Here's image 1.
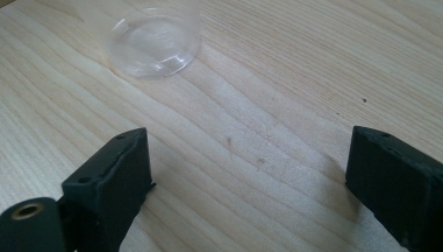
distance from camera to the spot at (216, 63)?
I'd say 0.131m.
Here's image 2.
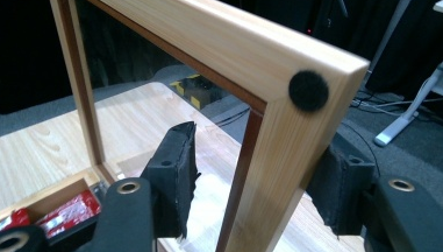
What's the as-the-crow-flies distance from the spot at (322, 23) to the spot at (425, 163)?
Best guess: 0.936m.
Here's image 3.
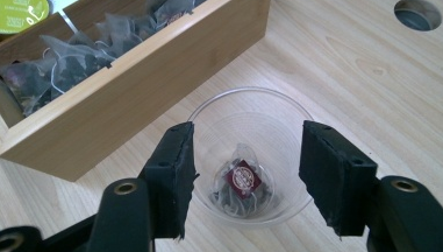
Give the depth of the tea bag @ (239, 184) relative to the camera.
It's 0.169m away.
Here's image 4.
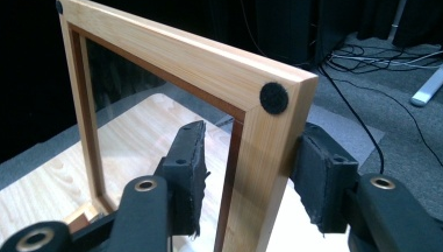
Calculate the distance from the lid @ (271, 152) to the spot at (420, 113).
They're about 1.528m apart.
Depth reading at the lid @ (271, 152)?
It's roughly 0.079m from the lens.
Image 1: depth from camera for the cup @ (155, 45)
It's roughly 0.136m from the lens.
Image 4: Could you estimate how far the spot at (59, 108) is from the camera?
It's roughly 1.213m from the lens.
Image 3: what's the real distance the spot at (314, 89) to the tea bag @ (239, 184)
Approximately 0.128m.
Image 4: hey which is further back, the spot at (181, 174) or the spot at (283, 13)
The spot at (283, 13) is more distant.
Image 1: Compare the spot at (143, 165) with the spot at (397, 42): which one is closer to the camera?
The spot at (143, 165), it seems.
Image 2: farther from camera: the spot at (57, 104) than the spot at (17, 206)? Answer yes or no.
yes
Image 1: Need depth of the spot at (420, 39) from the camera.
About 0.136m from the camera.
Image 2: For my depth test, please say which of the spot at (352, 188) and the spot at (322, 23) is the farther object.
The spot at (322, 23) sits farther back.
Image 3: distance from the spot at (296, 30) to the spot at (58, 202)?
approx 0.275m
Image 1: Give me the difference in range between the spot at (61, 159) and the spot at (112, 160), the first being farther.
My estimate is 0.042m.
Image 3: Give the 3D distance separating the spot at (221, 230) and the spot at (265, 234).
Around 0.034m.
